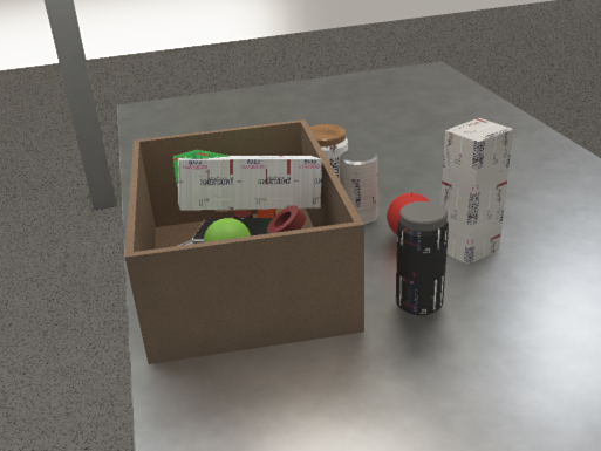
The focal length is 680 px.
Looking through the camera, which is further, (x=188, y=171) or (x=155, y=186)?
(x=155, y=186)

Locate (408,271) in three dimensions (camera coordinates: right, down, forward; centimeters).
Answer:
(14.8, 6.3, 94.1)

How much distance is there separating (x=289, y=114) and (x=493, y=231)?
31.15 inches

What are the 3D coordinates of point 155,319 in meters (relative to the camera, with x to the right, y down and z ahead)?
(-0.189, 0.122, 0.876)

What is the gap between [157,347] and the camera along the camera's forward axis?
897mm

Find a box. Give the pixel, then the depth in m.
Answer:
[250, 183], 0.994 m

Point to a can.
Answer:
(361,182)

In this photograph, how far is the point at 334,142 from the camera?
4.065 ft

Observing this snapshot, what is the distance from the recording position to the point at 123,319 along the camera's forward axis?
2.221 meters

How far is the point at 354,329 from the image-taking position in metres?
0.943

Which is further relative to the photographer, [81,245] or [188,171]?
[81,245]

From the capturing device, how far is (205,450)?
0.768m

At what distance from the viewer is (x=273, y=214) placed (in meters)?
1.127

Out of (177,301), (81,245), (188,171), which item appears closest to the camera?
(177,301)

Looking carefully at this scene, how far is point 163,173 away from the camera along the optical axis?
1201 mm

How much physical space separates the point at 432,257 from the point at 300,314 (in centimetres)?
19.3

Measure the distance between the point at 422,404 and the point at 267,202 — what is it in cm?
36.8

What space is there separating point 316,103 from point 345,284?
98.5 centimetres

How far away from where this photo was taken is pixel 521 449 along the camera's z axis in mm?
750
